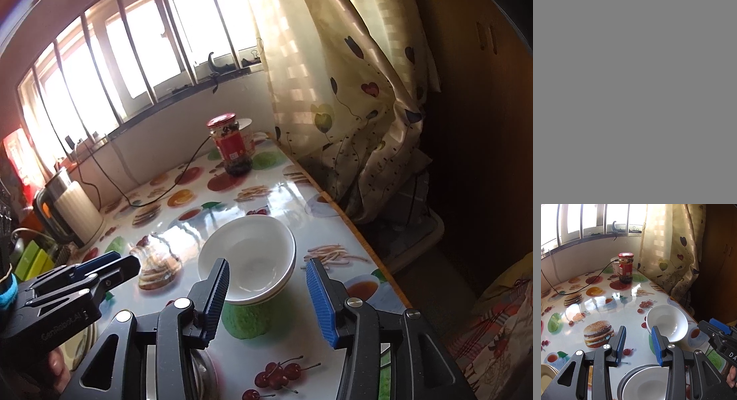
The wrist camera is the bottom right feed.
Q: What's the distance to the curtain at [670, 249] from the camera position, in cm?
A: 42.6
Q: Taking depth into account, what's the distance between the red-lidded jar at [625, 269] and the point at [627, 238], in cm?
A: 28.5
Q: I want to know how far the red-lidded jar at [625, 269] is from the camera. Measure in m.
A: 0.373
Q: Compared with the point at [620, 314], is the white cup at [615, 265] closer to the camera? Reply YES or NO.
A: NO.
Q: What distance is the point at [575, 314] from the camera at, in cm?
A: 26.9
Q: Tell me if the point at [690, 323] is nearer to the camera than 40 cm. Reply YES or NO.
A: YES.
